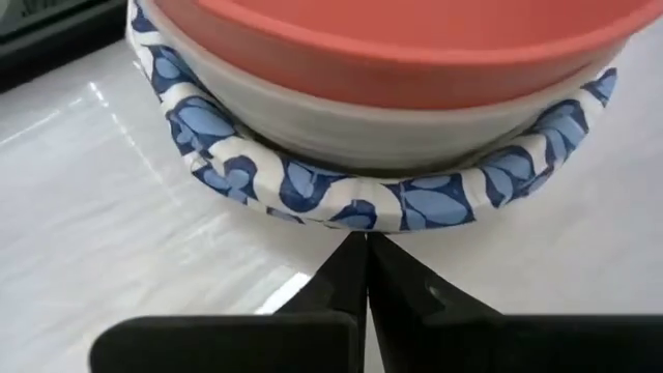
**Question:** What's the distance from my viewpoint to the blue-patterned bowl @ 352,202 in cm? Return JSON.
**Answer:** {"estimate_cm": 8.7}

**Question:** Guess how far the spot at 382,184 is from the lens. (in cm) Return JSON.
**Answer:** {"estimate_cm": 8.8}

**Question:** Estimate the distance between the camera and the spot at 236,305. (in cm) Return JSON.
**Answer:** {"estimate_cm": 13.1}

**Question:** How much distance lies between the blue-patterned bowl @ 352,202 and the spot at 36,136, point to point in cm? Return JSON.
**Answer:** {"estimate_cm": 16.6}

**Question:** From where this photo was taken, how far away is the spot at 413,218 in cm? Return JSON.
**Answer:** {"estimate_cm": 8.7}

**Question:** I'm wondering how far the spot at 382,184 is from the spot at 236,305. (in cm) Return JSON.
**Answer:** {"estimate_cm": 8.1}

